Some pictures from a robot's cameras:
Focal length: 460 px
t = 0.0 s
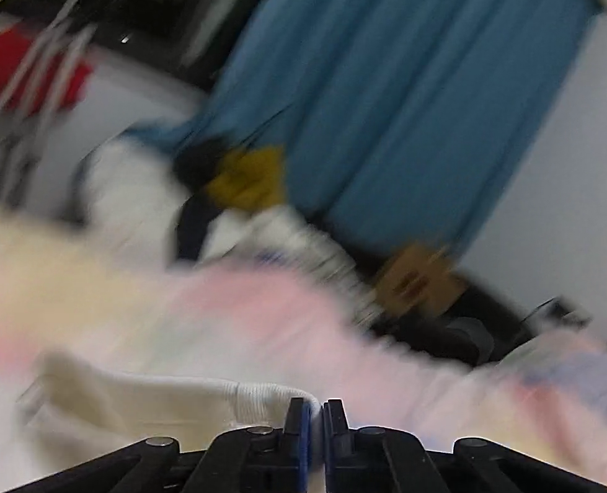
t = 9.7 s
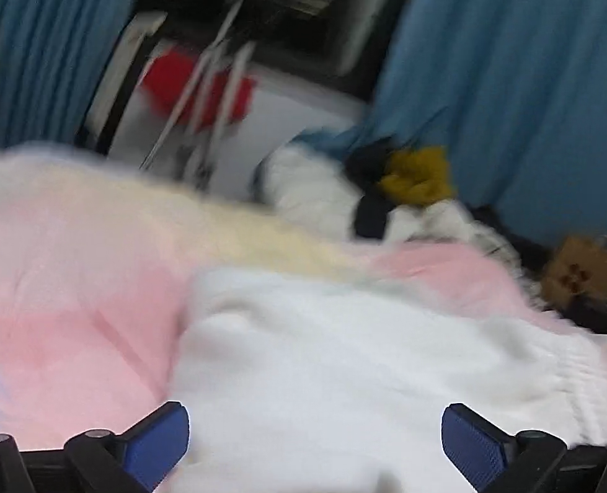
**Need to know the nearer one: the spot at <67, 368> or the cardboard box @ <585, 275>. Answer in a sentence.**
The spot at <67, 368> is nearer the lens.

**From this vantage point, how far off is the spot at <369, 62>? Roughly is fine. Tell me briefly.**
Close to 180 centimetres.

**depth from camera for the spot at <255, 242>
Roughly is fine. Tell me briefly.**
Approximately 63 centimetres.

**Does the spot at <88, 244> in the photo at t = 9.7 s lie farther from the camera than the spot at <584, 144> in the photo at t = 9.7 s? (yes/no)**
no

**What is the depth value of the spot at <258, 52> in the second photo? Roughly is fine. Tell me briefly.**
Around 168 centimetres.

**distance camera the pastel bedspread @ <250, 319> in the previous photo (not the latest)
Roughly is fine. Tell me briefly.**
Looks like 62 centimetres.

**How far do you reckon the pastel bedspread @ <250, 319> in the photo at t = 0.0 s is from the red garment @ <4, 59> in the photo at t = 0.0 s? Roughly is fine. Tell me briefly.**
Around 115 centimetres, point to point.

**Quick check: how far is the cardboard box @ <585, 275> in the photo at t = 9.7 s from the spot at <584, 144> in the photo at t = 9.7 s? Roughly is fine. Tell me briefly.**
About 58 centimetres, straight-line.

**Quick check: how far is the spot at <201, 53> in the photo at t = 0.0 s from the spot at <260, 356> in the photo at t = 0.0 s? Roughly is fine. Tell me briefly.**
Around 146 centimetres.

